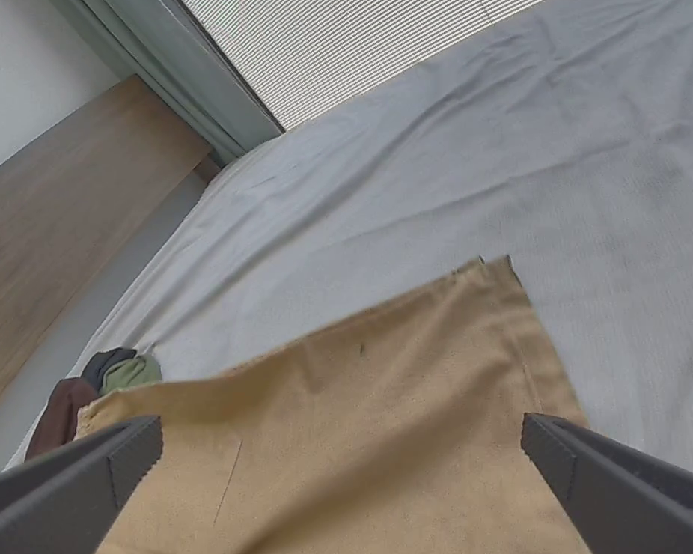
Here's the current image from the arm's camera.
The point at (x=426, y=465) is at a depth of 0.214 metres.
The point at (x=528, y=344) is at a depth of 0.230 metres.
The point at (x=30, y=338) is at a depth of 0.767 metres.
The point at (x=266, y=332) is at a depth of 0.431 metres.
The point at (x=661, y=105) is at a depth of 0.274 metres.
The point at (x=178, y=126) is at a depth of 1.210 metres.
